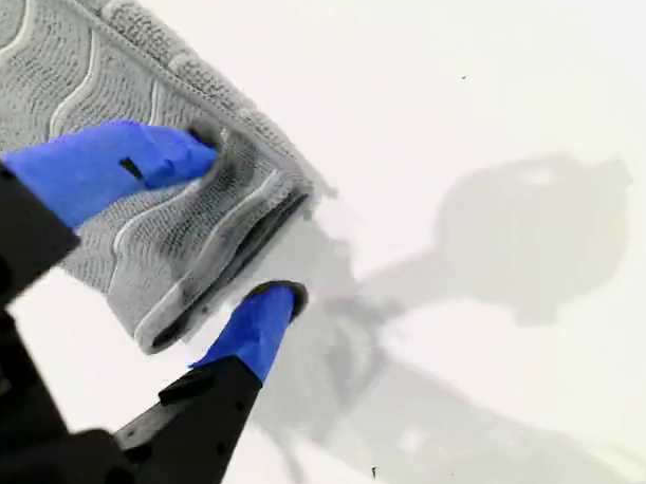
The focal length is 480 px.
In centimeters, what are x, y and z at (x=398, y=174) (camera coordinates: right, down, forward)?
(2.5, -2.3, 16.1)

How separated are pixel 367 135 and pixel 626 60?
75 millimetres

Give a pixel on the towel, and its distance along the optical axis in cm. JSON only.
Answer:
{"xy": [89, 75], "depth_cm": 16.8}

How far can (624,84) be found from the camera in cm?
13.3

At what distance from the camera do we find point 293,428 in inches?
8.18

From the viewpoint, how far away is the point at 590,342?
6.18 inches

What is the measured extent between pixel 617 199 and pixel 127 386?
20.5cm

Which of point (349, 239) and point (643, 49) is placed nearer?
point (643, 49)

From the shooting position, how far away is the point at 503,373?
168 millimetres

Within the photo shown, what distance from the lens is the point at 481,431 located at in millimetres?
176

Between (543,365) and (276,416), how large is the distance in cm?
10.9

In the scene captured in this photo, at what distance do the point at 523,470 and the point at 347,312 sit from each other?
8.7 cm

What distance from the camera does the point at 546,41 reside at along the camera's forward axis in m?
0.13

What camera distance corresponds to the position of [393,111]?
0.502 feet

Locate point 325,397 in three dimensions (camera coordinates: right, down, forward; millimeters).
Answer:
(1, 64, 195)

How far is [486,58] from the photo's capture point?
0.14m

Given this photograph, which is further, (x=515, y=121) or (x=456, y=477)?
(x=456, y=477)
